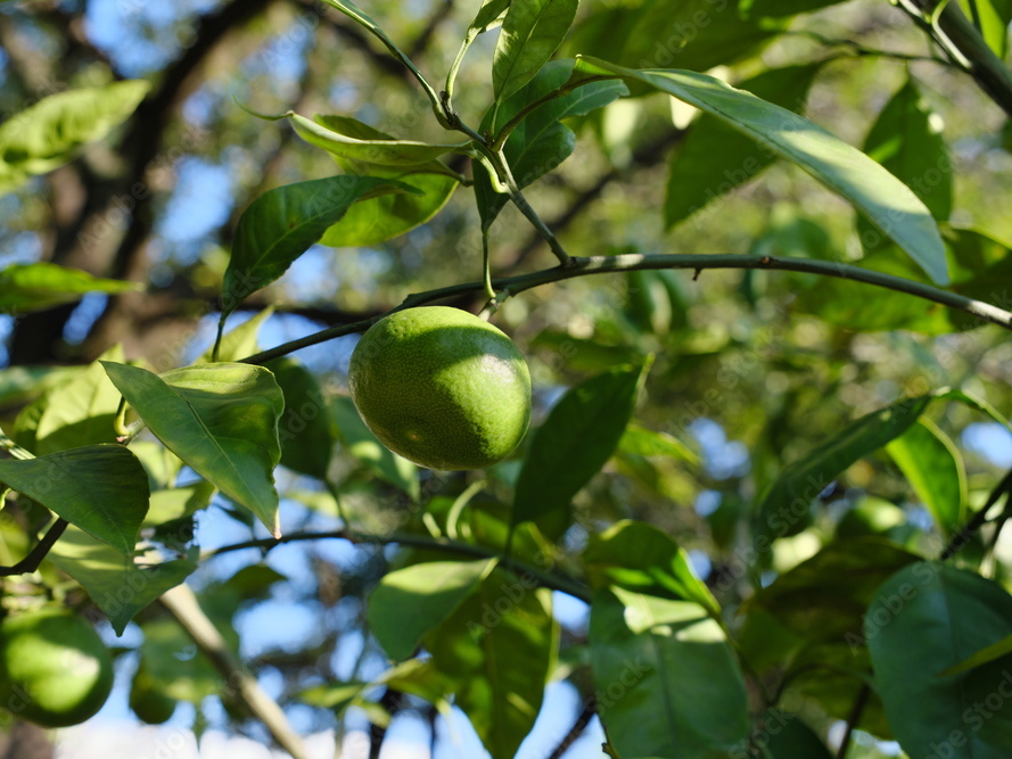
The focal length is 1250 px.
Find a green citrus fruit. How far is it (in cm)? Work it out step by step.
Pixel: (442, 388)
Edges: (358, 345), (524, 429)
Size in pixels = sqrt((524 - 358)^2 + (429 - 345)^2) = 186 px
Actual size: about 5.9 cm
Distance = focal length * actual size / size in pixels = 1250 * 5.9 / 186 = 39.7 cm
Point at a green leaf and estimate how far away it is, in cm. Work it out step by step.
Pixel: (806, 154)
Edges: (581, 58), (943, 242)
Size in pixels = sqrt((943 - 581)^2 + (242 - 58)^2) = 406 px
Actual size: about 10.6 cm
Distance = focal length * actual size / size in pixels = 1250 * 10.6 / 406 = 32.6 cm
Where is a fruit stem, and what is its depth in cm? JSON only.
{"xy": [26, 560], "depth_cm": 37.9}
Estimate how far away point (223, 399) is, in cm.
34.2
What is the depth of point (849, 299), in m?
0.57
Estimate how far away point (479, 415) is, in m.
0.39
